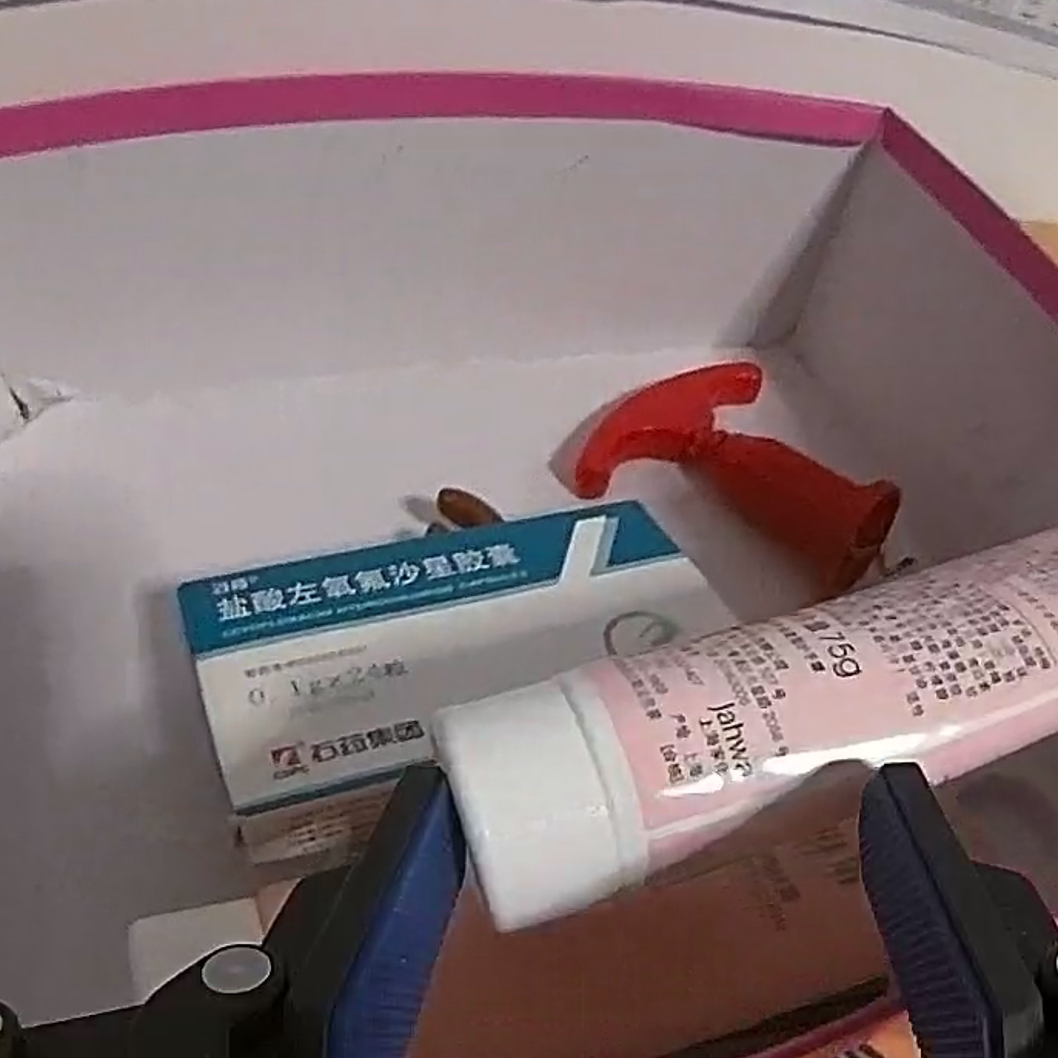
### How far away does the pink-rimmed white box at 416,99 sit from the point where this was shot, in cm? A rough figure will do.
23

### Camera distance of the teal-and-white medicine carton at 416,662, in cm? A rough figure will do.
18

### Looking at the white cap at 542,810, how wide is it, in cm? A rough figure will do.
2

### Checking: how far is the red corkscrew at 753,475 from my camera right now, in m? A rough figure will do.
0.28

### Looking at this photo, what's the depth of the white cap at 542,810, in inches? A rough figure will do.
4

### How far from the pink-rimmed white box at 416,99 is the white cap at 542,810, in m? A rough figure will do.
0.20

